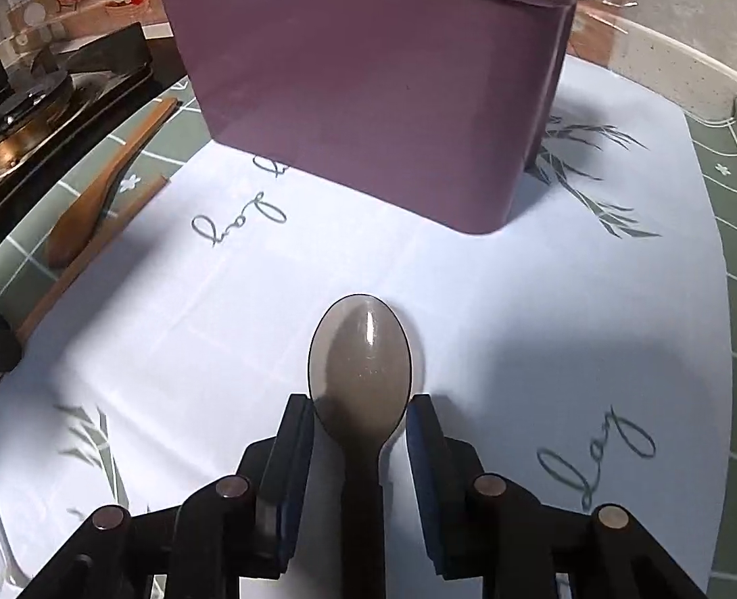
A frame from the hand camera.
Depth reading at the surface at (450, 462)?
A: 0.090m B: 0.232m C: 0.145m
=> A: 0.090m
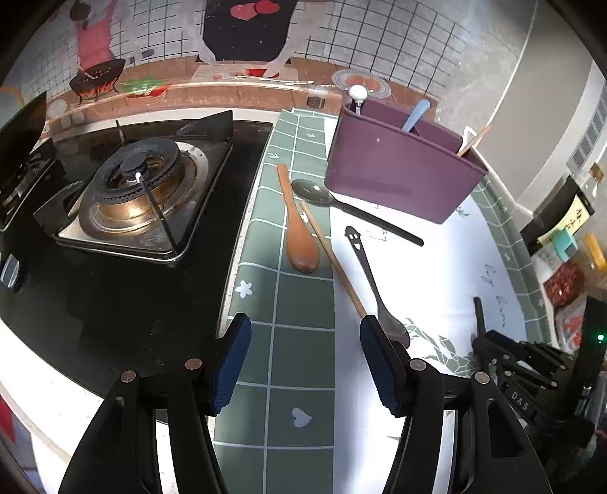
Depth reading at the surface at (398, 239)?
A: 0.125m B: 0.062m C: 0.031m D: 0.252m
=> D: 0.252m
